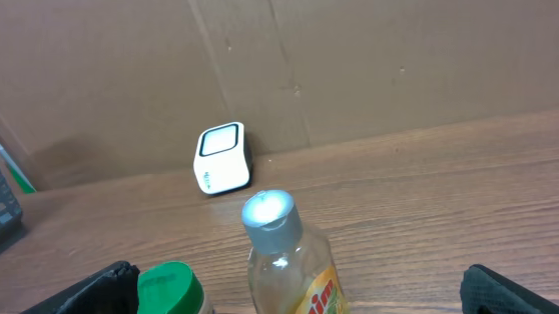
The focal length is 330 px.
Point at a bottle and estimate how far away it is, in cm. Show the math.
Pixel: (302, 306)
Opposite edges: (250, 284), (332, 258)
Size in pixels = sqrt((332 - 250)**2 + (284 - 258)**2) = 86 px
Real size ~ 5.3 cm
Distance from the camera = focal length * real size / size in pixels = 330 * 5.3 / 86 = 20.3 cm
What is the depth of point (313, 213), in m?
0.447
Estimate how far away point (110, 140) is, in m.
0.758
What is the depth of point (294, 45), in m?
0.567
